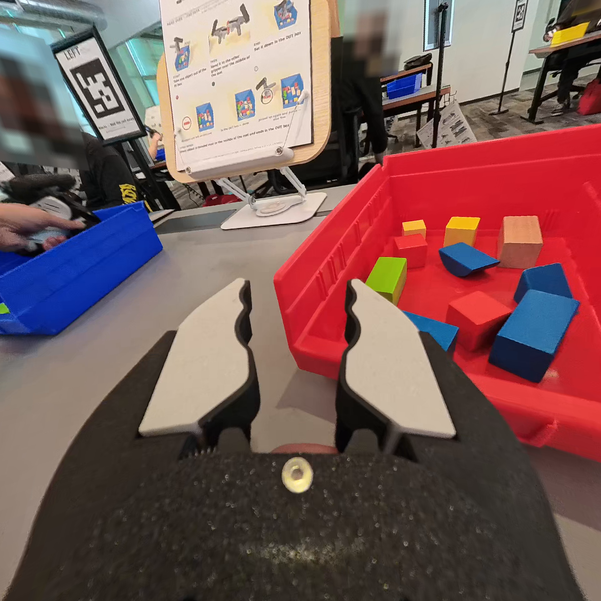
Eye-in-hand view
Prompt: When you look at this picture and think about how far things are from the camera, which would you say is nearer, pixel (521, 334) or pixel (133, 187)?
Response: It looks like pixel (521, 334) is nearer.

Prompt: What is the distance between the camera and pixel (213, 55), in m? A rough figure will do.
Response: About 0.4 meters from the camera.

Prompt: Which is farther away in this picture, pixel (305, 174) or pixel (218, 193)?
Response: I'd go with pixel (218, 193).

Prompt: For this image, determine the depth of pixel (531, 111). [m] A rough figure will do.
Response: Estimated at 3.1 meters.

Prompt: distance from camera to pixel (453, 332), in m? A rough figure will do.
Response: Somewhere near 0.2 meters.

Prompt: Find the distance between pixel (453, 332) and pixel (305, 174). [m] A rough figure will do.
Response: 1.6 meters

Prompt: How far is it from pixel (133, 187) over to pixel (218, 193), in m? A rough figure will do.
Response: The distance is about 1.8 meters.

